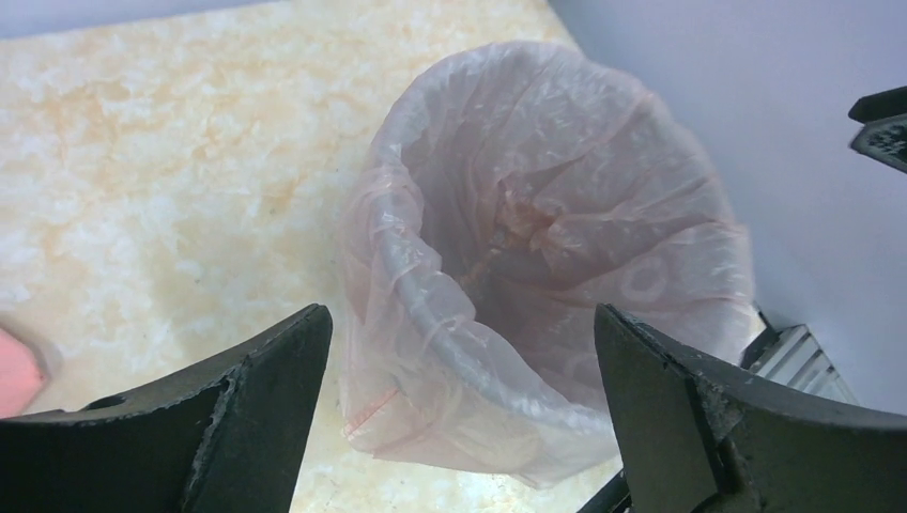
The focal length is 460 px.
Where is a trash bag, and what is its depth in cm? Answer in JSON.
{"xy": [537, 211], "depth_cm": 42.7}
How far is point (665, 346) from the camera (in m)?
0.106
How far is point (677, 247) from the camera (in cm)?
32.8
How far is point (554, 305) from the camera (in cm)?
41.3
